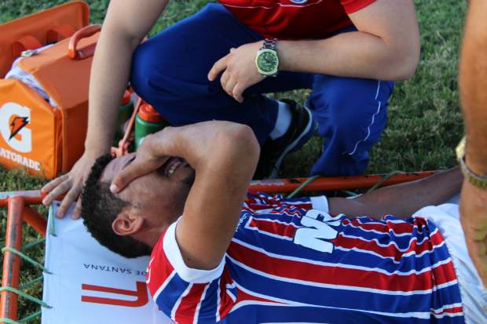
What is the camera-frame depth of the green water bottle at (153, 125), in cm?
274.0
